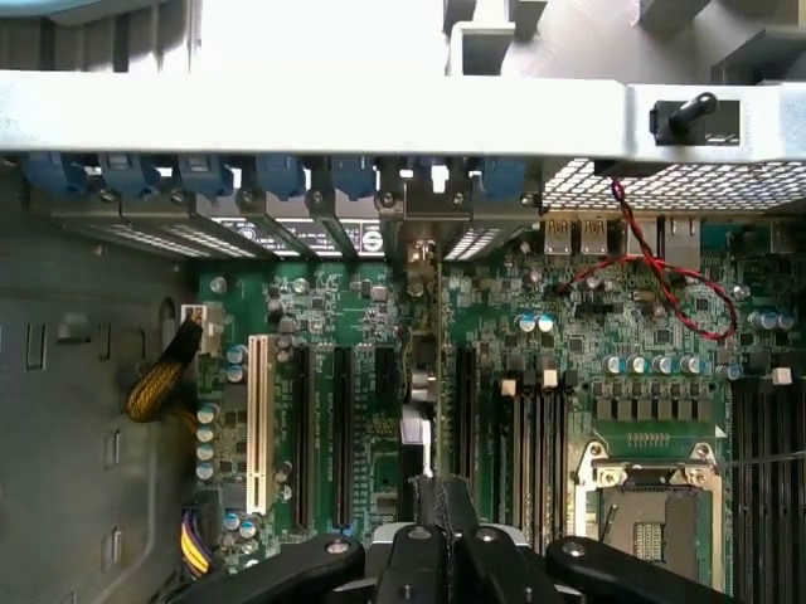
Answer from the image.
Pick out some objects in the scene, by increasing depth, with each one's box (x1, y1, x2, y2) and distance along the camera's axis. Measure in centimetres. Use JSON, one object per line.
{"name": "black toggle switch", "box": [650, 92, 719, 146], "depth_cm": 10.5}
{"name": "blue plastic clip", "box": [98, 154, 160, 198], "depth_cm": 13.1}
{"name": "blue plastic clip", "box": [21, 152, 88, 196], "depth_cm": 13.1}
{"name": "blue plastic clip", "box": [256, 155, 305, 201], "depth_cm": 13.3}
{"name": "blue plastic clip", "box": [179, 155, 234, 199], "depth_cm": 13.3}
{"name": "blue plastic clip", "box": [331, 156, 375, 200], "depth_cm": 13.4}
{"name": "blue plastic clip", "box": [481, 159, 526, 199], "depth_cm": 13.4}
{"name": "black memory slot", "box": [292, 346, 315, 528], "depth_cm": 24.7}
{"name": "black memory slot", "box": [332, 346, 355, 527], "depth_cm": 24.9}
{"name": "black memory slot", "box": [453, 346, 476, 493], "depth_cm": 24.9}
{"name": "black memory slot", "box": [374, 345, 399, 405], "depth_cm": 25.0}
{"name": "black memory slot", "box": [492, 383, 506, 523], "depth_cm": 25.1}
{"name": "green motherboard", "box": [196, 226, 806, 590], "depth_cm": 25.4}

